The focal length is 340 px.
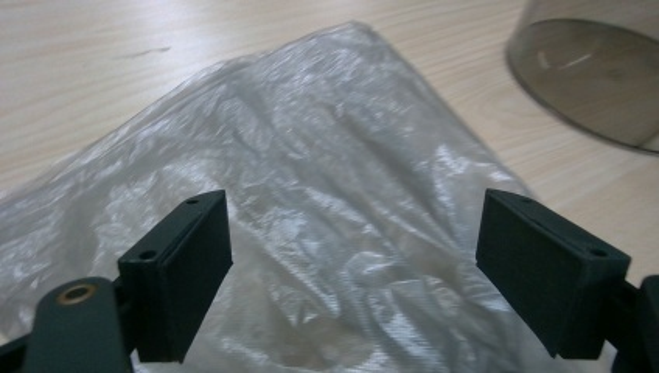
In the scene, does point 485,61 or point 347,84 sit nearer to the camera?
point 347,84

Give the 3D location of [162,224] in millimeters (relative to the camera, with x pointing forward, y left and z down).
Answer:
(76, 37, 9)

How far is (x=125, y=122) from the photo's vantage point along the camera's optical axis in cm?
18.4

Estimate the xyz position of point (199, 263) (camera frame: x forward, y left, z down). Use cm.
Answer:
(7.7, 2.9, 1.8)

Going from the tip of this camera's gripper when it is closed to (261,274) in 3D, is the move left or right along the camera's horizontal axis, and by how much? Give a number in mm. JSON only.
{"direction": "left", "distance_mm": 38}

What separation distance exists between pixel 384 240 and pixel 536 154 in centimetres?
10.7

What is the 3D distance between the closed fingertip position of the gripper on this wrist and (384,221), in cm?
4.7

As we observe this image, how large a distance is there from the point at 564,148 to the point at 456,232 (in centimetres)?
9.6

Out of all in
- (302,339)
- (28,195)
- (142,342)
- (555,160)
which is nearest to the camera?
(142,342)

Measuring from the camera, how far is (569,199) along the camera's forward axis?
6.69 inches

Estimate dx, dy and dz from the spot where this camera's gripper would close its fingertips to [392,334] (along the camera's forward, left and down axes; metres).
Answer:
(0.014, -0.014, 0.050)

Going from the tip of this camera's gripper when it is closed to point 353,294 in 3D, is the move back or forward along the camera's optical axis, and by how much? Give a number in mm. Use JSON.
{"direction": "forward", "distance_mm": 22}

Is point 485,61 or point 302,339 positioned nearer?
point 302,339

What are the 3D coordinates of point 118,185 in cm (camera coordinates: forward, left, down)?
(16.0, 10.0, 0.0)

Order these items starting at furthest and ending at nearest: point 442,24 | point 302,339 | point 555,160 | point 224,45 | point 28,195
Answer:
point 442,24, point 224,45, point 555,160, point 28,195, point 302,339

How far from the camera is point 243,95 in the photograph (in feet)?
0.660

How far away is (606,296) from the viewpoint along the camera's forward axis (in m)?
0.065

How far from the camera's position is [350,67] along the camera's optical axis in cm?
22.2

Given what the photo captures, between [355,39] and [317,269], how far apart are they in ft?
0.574

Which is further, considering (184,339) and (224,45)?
(224,45)

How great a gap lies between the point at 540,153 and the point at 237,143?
168 mm

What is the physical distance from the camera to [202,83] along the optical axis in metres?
0.206

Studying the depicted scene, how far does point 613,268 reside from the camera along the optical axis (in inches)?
2.51

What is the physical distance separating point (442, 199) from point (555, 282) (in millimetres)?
94

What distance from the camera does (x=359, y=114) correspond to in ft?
0.645

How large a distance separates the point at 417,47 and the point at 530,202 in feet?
0.610

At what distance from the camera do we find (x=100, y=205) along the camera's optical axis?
0.504 ft
